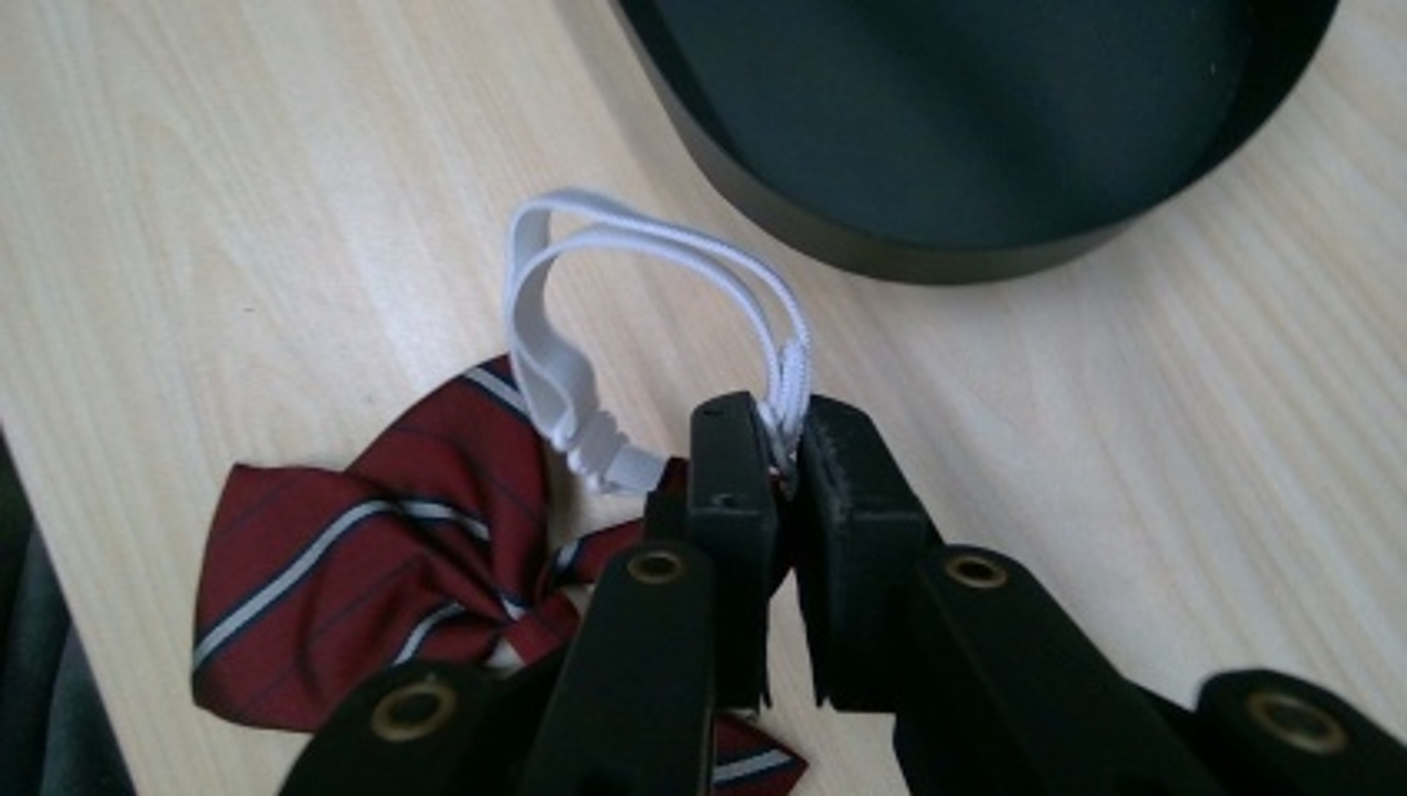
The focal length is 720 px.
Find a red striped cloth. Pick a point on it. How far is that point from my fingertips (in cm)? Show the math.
Where the fingertips would meet: pixel (759, 439), depth ~ 11.2 cm
Red striped cloth: pixel (383, 565), depth ~ 16.6 cm
Ahead = object depth - fingertip depth = 16.6 - 11.2 = 5.4 cm
Right of the fingertips ~ -8.3 cm
Down from the fingertips ~ 3.2 cm
Distance = sqrt(ahead**2 + right**2 + down**2) = sqrt(5.4**2 + (-8.3)**2 + 3.2**2) = 10.4 cm
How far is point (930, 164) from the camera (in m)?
0.181
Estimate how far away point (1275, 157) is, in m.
0.179
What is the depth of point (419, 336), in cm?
18.8
